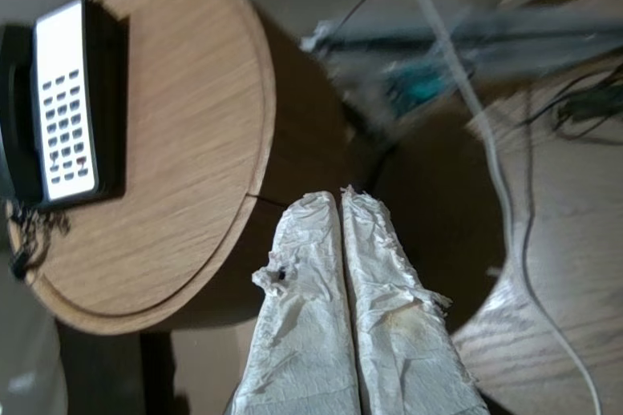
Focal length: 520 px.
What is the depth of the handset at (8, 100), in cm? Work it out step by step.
Physical span ≈ 18.8 cm
Edges: (4, 25), (15, 198)
Span in pixels = √((15 - 4)² + (198 - 25)²) = 173 px
Distance = focal length × physical span / span in pixels = 520 × 18.8 / 173 = 56.5 cm
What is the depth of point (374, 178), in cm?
100.1
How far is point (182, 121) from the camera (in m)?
0.50
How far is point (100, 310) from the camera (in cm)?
53.1
